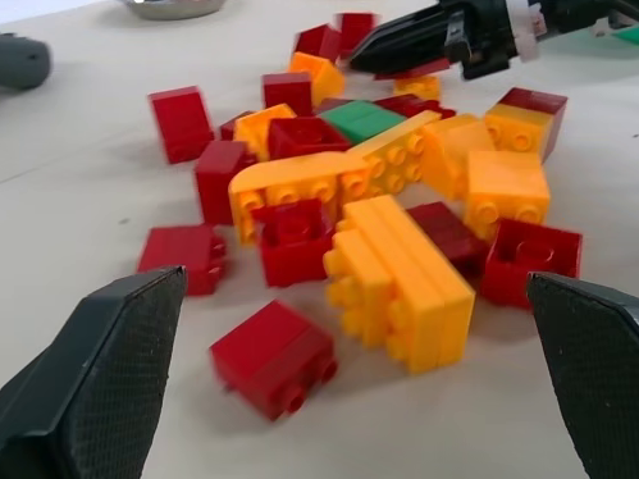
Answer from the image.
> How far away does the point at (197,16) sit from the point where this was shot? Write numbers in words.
five hundred eighty-seven millimetres
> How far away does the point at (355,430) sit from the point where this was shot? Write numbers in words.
one hundred sixty millimetres
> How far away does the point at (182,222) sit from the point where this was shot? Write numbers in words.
two hundred fifty-nine millimetres
